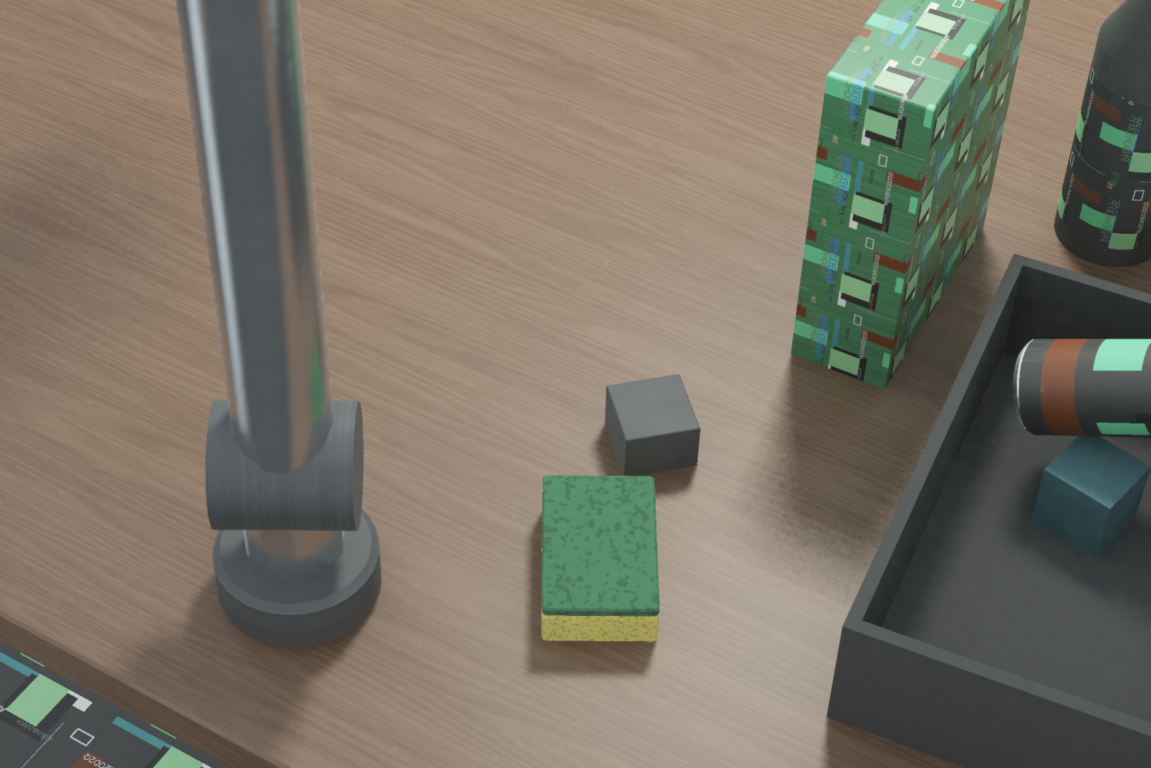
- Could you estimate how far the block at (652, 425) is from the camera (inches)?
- 48 inches
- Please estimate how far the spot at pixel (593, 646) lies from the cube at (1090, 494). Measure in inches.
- 11 inches
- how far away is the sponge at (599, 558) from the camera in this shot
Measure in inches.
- 45 inches
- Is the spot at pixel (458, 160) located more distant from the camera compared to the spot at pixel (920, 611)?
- yes
